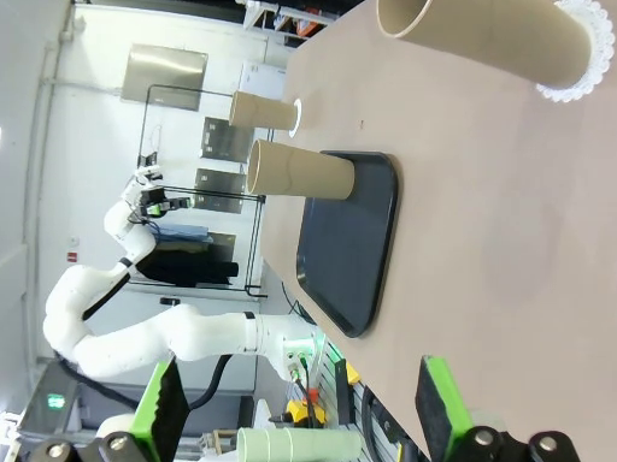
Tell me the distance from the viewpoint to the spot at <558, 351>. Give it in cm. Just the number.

29.0

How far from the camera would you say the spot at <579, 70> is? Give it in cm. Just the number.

27.8

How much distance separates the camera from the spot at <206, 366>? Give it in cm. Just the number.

445.3

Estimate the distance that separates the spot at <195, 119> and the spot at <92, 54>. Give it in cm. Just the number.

129.4

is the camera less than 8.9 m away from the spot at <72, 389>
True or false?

True.

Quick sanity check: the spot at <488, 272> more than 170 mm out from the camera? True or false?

True.

